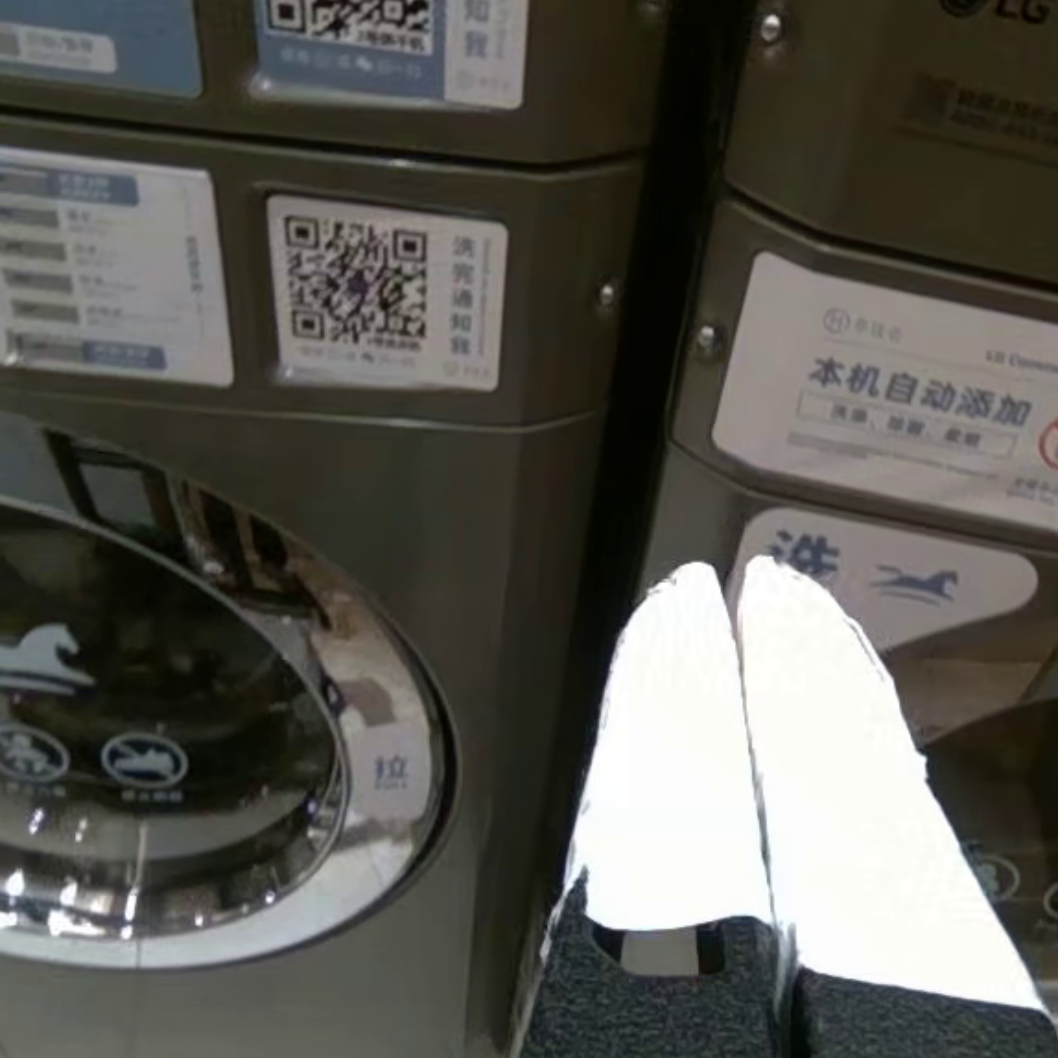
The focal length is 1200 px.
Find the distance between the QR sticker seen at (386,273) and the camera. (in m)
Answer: Roughly 0.529 m
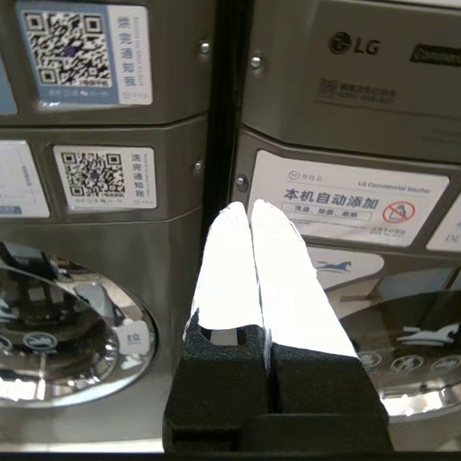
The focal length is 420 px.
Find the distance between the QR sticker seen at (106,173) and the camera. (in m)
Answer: Roughly 0.448 m
